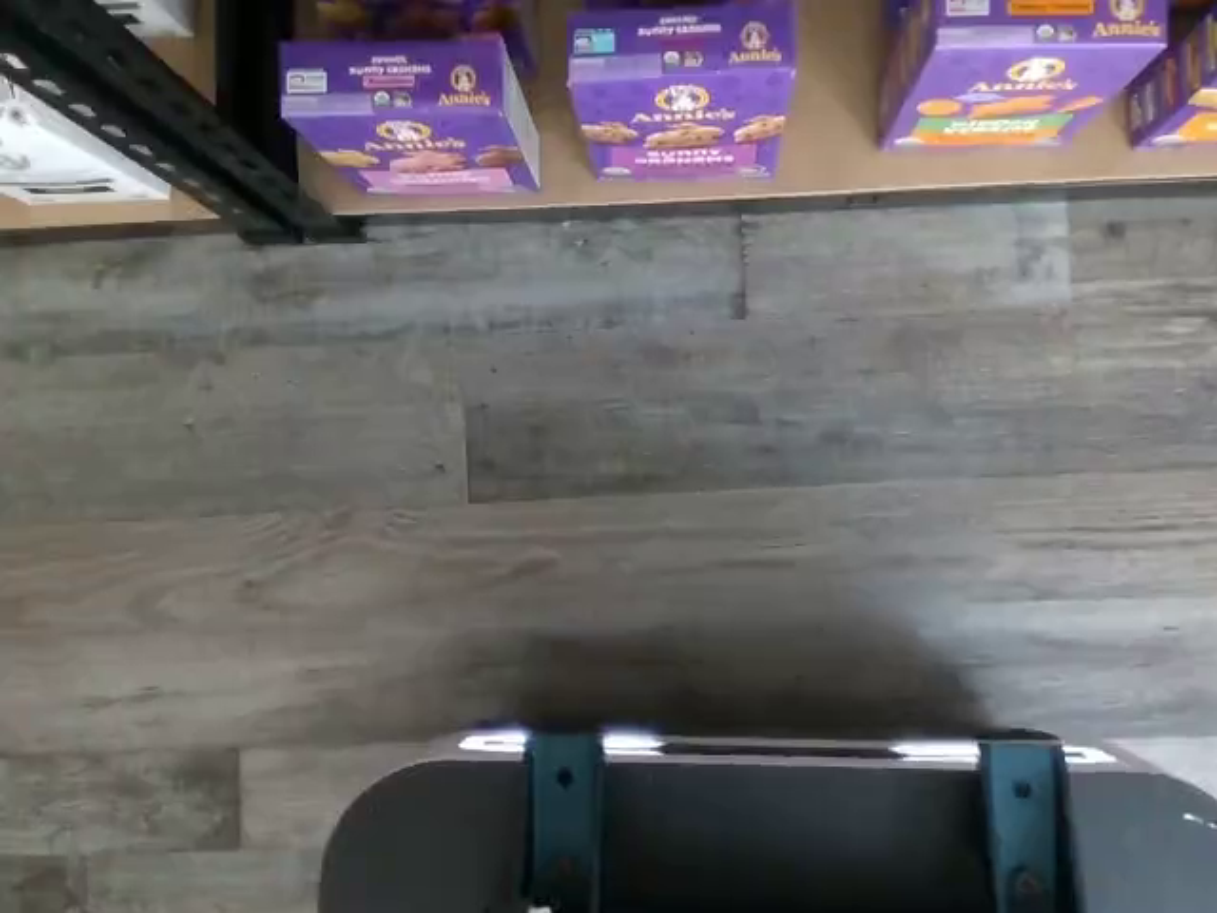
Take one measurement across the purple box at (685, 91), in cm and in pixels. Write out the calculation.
True size: about 13.6 cm
Edge pixels: (573, 97), (792, 87)
Size in pixels = sqrt((792 - 573)^2 + (97 - 87)^2) = 219 px
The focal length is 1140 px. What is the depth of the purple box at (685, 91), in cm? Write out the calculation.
Distance from the camera = focal length * true size / size in pixels = 1140 * 13.6 / 219 = 70.8 cm
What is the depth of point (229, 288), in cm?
98.7
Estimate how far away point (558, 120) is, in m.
0.900
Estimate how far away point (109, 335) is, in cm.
99.2
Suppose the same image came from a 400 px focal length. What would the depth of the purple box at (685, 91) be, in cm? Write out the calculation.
Distance from the camera = focal length * true size / size in pixels = 400 * 13.6 / 219 = 24.8 cm
